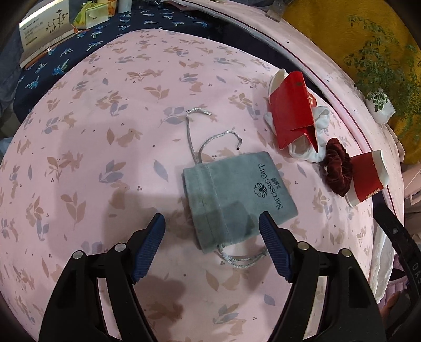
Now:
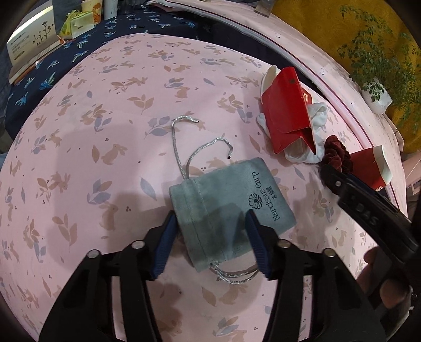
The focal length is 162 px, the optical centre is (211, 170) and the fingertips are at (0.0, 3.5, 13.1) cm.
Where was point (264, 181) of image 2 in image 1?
[269, 172]
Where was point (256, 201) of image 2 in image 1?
[261, 190]
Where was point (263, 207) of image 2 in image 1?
[268, 196]
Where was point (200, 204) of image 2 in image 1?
[211, 187]
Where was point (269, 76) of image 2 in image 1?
[277, 79]
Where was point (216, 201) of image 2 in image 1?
[225, 187]
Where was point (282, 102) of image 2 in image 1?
[288, 103]
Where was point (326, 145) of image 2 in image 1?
[328, 146]
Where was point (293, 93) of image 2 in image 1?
[299, 95]
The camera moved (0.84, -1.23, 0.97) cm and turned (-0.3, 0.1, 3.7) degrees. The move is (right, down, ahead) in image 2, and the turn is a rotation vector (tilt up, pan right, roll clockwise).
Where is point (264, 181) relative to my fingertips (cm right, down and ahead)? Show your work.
Match in image 1: (269, 172)
Lens distortion: small
Without the rotation = (269, 172) rotated by (0.3, -0.1, -3.7) degrees = (269, 167)
Parallax in y = 167 - 181 = -14 px
Pixels from centre = 167 - 170 = -3 px
Depth = (focal length × move down - pixels from centre × move ahead) / parallax = (162 × (-1.23) - (-3) × 0.97) / (-14) = (-199.26 - (-2.91)) / (-14) = -196.35 / (-14) = 14.0 cm
Right of the camera ≈ 4.8 cm
Down from the camera ≈ 0.9 cm
From the fingertips = (right, down, depth) - fingertips = (4.8, 0.9, 14.0) - (0.0, 3.5, 13.1) = (4.8, -2.6, 0.9) cm
Between the fingers? no
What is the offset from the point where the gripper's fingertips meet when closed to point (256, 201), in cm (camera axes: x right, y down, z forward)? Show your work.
Match in image 1: (261, 190)
Lens distortion: small
Without the rotation = (261, 190) rotated by (0.3, -0.1, -3.7) degrees = (262, 186)
Parallax in y = 186 - 201 = -15 px
Pixels from centre = 186 - 170 = 16 px
Depth = (focal length × move down - pixels from centre × move ahead) / parallax = (162 × (-1.23) - 16 × 0.97) / (-15) = (-199.26 - 15.52) / (-15) = -214.78 / (-15) = 14.3 cm
Right of the camera ≈ 4.2 cm
Down from the camera ≈ 2.8 cm
From the fingertips = (right, down, depth) - fingertips = (4.2, 2.8, 14.3) - (0.0, 3.5, 13.1) = (4.2, -0.7, 1.2) cm
Between the fingers? maybe
